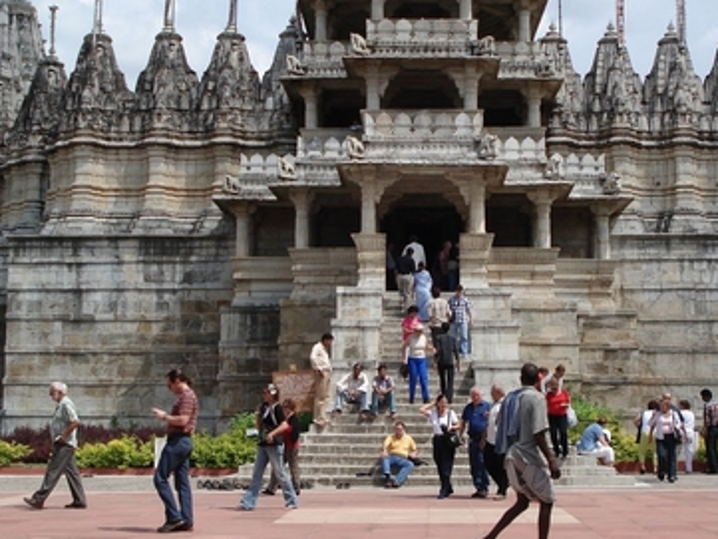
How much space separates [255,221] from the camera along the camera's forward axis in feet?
112

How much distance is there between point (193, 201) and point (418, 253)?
11307 mm

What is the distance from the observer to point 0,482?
23.9 metres

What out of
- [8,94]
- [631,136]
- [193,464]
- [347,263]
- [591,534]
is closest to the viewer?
[591,534]

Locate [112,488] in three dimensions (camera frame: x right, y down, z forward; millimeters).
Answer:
(-4329, 3845, 21825)

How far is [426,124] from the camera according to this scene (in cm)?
2999

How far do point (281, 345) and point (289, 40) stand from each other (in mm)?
18217

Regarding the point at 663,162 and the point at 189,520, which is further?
the point at 663,162

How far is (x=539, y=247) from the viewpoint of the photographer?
30676 millimetres

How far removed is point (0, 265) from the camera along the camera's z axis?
38.1 m

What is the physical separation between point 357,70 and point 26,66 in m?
28.7

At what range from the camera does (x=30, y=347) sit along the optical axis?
34919 mm

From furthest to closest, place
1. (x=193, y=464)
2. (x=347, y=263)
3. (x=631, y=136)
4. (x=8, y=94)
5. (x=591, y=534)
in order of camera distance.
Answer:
(x=8, y=94)
(x=631, y=136)
(x=347, y=263)
(x=193, y=464)
(x=591, y=534)

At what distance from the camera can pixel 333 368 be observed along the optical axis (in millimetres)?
25864

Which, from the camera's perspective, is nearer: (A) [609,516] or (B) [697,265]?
(A) [609,516]

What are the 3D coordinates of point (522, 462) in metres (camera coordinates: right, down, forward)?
(1.49, 1.76, 11.15)

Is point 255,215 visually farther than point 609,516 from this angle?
Yes

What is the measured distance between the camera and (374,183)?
94.9ft

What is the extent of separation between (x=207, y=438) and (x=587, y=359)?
37.0ft

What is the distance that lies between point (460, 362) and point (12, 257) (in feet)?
51.8

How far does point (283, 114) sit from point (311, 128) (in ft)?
14.4

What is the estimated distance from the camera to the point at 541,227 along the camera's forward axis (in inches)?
1213

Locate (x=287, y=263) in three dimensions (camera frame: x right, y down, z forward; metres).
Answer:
(-1.88, -0.16, 32.33)
